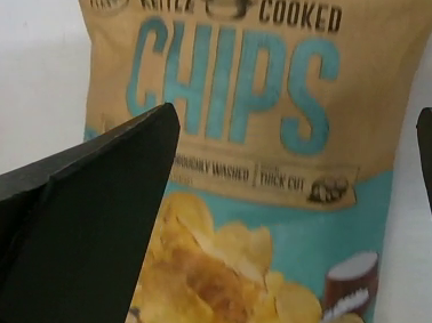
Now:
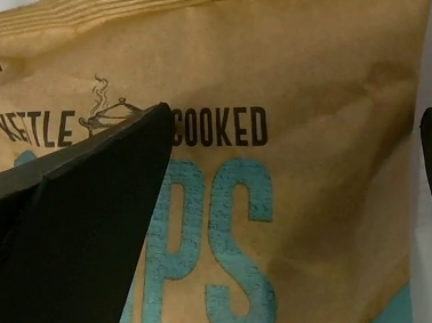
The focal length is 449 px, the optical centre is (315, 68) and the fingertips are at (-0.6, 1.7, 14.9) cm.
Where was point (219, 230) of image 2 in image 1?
[296, 82]
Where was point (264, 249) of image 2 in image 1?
[327, 98]
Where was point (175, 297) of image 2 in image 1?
[257, 122]
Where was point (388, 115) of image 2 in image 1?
[416, 31]
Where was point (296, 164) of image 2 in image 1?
[356, 49]
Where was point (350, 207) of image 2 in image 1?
[384, 83]
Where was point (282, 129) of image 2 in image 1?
[350, 25]
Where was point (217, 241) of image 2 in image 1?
[293, 89]
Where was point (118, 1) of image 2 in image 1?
out of view
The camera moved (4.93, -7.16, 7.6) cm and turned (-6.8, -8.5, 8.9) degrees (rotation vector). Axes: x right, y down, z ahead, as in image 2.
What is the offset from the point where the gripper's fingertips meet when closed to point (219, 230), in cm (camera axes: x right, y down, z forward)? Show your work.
Match in image 1: (296, 82)
Lens distortion: small
Without the rotation = (296, 82) rotated by (6.8, 8.5, -8.9) degrees = (361, 26)
Shift in y = 26 - 230 = -204 px
Pixels from centre = 26 - 68 = -42 px
Depth = (focal length * move down - pixels from centre * move ahead) / shift = (449 * (-7.16) - (-42) * 7.6) / (-204) = (-3214.84 - (-319.2)) / (-204) = -2895.64 / (-204) = 14.2 cm
Right of the camera = (x - centre x) * depth / focal length = (219 - 315) * 14.2 / 449 = -3.0 cm
Down from the camera = (y - centre y) * depth / focal length = (230 - 68) * 14.2 / 449 = 5.1 cm
Offset = (right, down, depth) - fingertips = (-3.0, 5.1, 14.2) - (-0.6, 1.7, 14.9) = (-2.4, 3.4, -0.7) cm
Is that point where the fingertips would close? maybe
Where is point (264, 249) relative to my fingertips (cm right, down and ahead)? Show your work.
Match in image 1: (327, 98)
Lens distortion: small
Without the rotation = (327, 98) rotated by (6.8, 8.5, -8.9) degrees = (395, 37)
Shift in y = 37 - 249 = -212 px
Pixels from centre = 37 - 68 = -31 px
Depth = (focal length * move down - pixels from centre * move ahead) / shift = (449 * (-7.16) - (-31) * 7.6) / (-212) = (-3214.84 - (-235.6)) / (-212) = -2979.24 / (-212) = 14.1 cm
Right of the camera = (x - centre x) * depth / focal length = (264 - 315) * 14.1 / 449 = -1.6 cm
Down from the camera = (y - centre y) * depth / focal length = (249 - 68) * 14.1 / 449 = 5.7 cm
Offset = (right, down, depth) - fingertips = (-1.6, 5.7, 14.1) - (-0.6, 1.7, 14.9) = (-1.0, 4.0, -0.8) cm
Is that point where the fingertips would close? no
